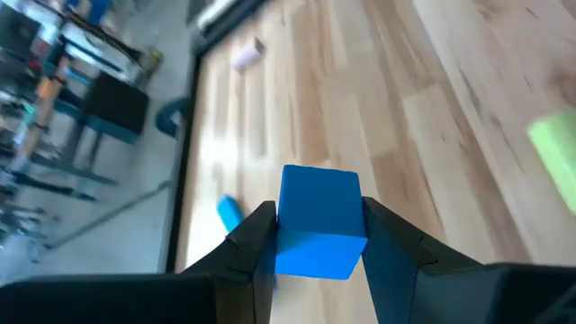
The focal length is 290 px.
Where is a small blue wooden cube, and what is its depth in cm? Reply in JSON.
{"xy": [319, 219], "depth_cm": 9.3}
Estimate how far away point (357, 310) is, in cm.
24.1
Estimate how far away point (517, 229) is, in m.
0.192
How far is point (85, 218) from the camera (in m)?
3.525
